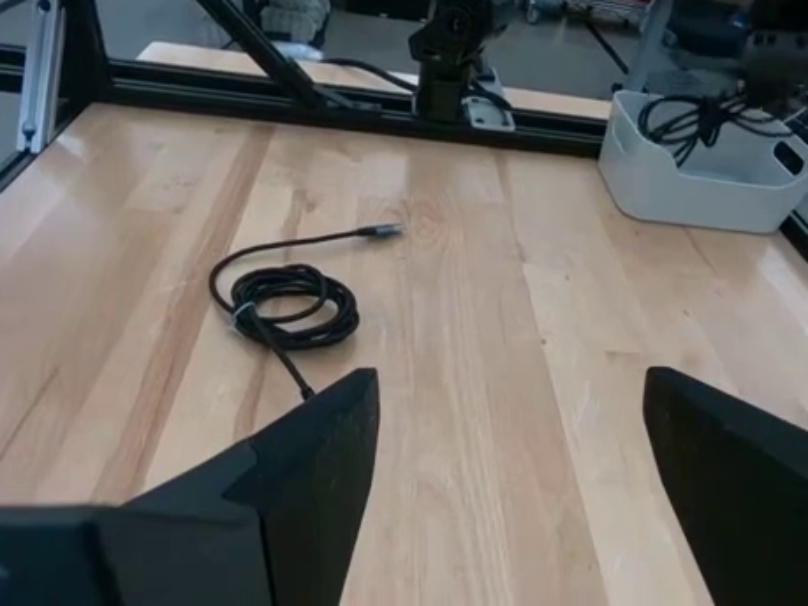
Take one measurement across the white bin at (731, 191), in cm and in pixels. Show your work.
Real size: about 19.5 cm
Edges: (602, 144), (798, 201)
Size in the image = sqrt((798 - 602)^2 + (201 - 144)^2) = 204 px
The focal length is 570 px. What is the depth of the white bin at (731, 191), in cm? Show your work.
Depth = focal length * real size / size in the image = 570 * 19.5 / 204 = 54.5 cm
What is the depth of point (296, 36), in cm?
243.5
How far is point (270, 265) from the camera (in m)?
0.421
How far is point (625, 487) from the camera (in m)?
0.326
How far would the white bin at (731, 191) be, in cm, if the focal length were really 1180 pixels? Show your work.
Depth = focal length * real size / size in the image = 1180 * 19.5 / 204 = 112.8 cm
